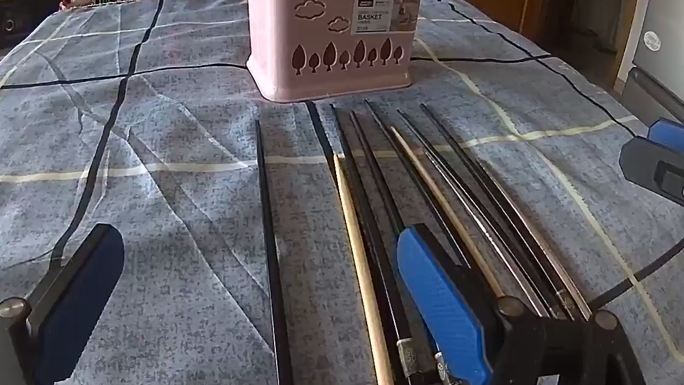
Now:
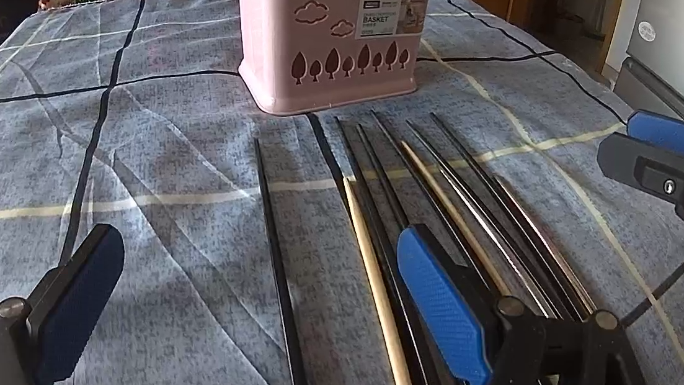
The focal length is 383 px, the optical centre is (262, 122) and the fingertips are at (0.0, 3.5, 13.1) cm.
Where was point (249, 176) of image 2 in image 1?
[249, 150]
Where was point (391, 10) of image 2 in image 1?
[384, 9]
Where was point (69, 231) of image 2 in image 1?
[84, 193]
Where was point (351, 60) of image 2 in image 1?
[348, 54]
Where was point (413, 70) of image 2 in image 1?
[408, 66]
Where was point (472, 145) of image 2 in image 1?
[459, 133]
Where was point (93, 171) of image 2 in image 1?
[109, 144]
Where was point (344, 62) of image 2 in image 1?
[341, 55]
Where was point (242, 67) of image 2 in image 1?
[249, 62]
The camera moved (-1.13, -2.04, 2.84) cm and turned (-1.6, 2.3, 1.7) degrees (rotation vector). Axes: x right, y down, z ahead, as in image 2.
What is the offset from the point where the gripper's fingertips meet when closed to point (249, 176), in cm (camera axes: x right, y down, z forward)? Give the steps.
In image 1: (249, 150)
Lens distortion: small
With the camera's turn undone = (249, 150) rotated by (1.6, -2.3, -1.7) degrees = (234, 140)
Shift in y = 140 − 176 = -36 px
Pixels from centre = 140 − 122 = 18 px
Depth = (focal length × move down − pixels from centre × move ahead) ÷ shift = (383 × (-2.04) − 18 × 2.84) ÷ (-36) = (-781.32 − 51.12) ÷ (-36) = -832.44 ÷ (-36) = 23.1 cm
Right of the camera = (x − centre x) × depth ÷ focal length = (249 − 262) × 23.1 ÷ 383 = -0.8 cm
Down from the camera = (y − centre y) × depth ÷ focal length = (176 − 122) × 23.1 ÷ 383 = 3.3 cm
From the fingertips = (right, down, depth) − fingertips = (-0.8, 3.3, 23.1) − (0.0, 3.5, 13.1) = (-0.8, -0.2, 10.0) cm
Is that point where the fingertips would close? no
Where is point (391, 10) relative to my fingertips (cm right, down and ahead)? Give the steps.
In image 1: (384, 9)
Lens distortion: small
With the camera's turn undone = (384, 9) rotated by (1.6, -2.3, -1.7) degrees = (365, -5)
Shift in x = 365 − 391 = -26 px
Pixels from centre = 365 − 262 = 103 px
Depth = (focal length × move right − pixels from centre × move ahead) ÷ shift = (383 × (-1.13) − 103 × 2.84) ÷ (-26) = (-432.79 − 292.52) ÷ (-26) = -725.31 ÷ (-26) = 27.9 cm
Right of the camera ≈ 10.2 cm
Down from the camera ≈ -8.7 cm
From the fingertips = (right, down, depth) − fingertips = (10.2, -8.7, 27.9) − (0.0, 3.5, 13.1) = (10.2, -12.2, 14.8) cm
Is that point where the fingertips would close? no
